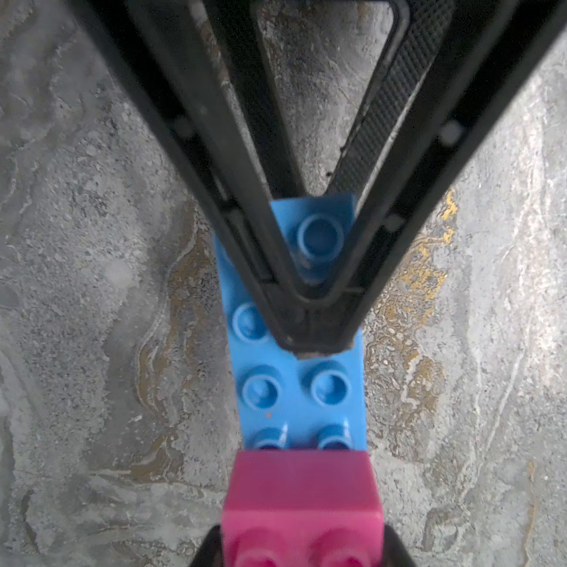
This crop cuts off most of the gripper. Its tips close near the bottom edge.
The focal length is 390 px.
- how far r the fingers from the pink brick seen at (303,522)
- Estimated at 2.3 centimeters.
